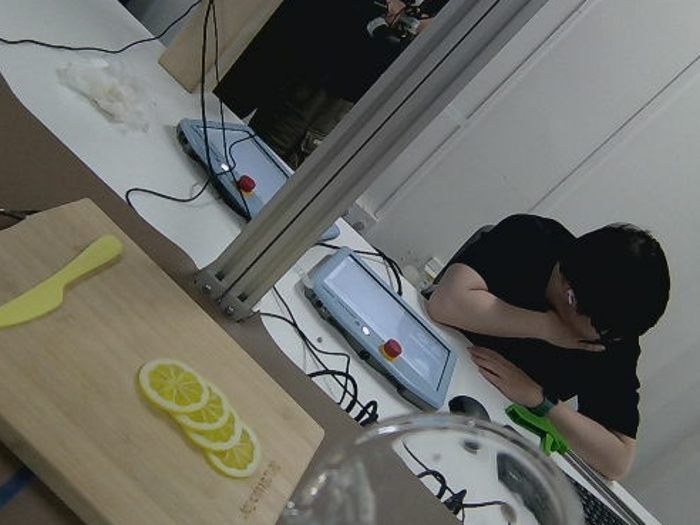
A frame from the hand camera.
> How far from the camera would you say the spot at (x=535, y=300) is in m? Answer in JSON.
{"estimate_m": 1.37}
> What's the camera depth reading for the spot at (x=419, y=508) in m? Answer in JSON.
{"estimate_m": 0.71}
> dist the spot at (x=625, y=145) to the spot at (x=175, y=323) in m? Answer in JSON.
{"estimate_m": 2.15}
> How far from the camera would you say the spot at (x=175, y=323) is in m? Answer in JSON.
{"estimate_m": 0.61}
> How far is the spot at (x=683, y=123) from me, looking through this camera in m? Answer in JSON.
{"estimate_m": 2.28}
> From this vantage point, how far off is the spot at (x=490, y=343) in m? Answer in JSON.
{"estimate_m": 1.41}
